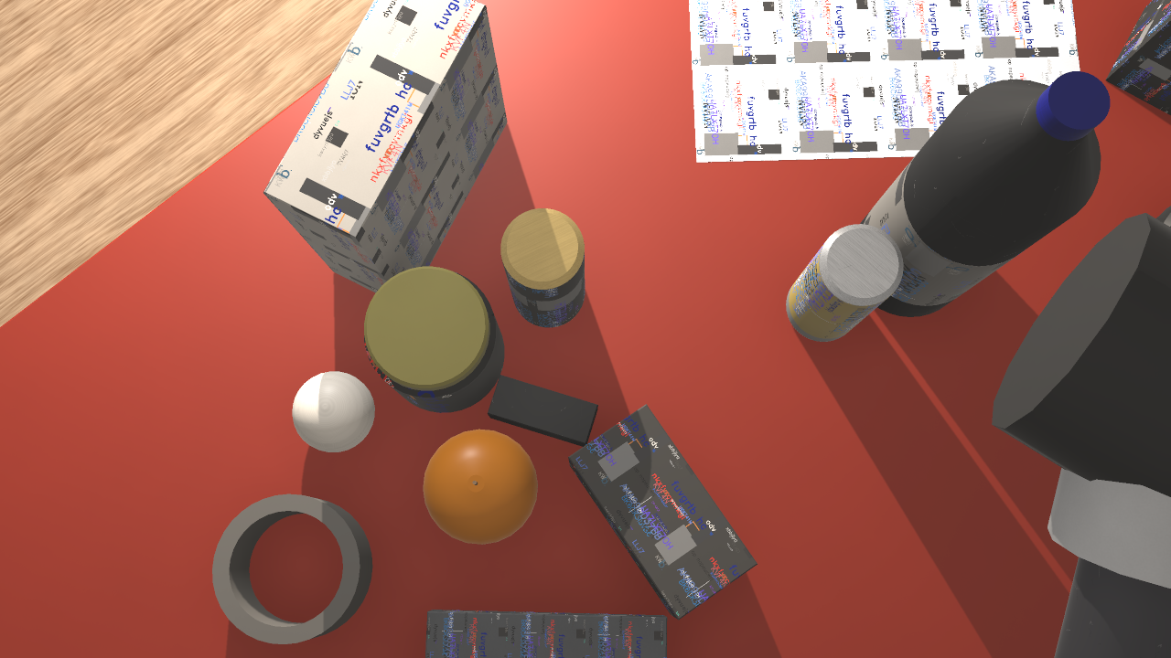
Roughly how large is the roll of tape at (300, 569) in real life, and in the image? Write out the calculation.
Actual size ≈ 10.5 cm
Edge pixels: (212, 569), (371, 569)
Size in pixels = 371 - 212 = 159 px
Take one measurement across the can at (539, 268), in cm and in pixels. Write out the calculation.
Actual size ≈ 5.0 cm
Edge pixels: (504, 268), (584, 268)
Size in pixels = 584 - 504 = 80 px
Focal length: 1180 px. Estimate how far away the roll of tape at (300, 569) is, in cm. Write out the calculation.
Depth = focal length × actual size / size in pixels = 1180 × 10.5 / 159 = 77.9 cm
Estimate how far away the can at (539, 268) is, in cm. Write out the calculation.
Depth = focal length × actual size / size in pixels = 1180 × 5.0 / 80 = 73.8 cm
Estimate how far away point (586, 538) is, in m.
0.838
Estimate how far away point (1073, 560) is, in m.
0.835
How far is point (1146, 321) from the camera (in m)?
0.438
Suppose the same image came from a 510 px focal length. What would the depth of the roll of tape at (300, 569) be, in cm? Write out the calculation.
Depth = focal length × actual size / size in pixels = 510 × 10.5 / 159 = 33.7 cm
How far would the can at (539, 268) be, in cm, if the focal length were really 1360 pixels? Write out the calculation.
Depth = focal length × actual size / size in pixels = 1360 × 5.0 / 80 = 85.0 cm
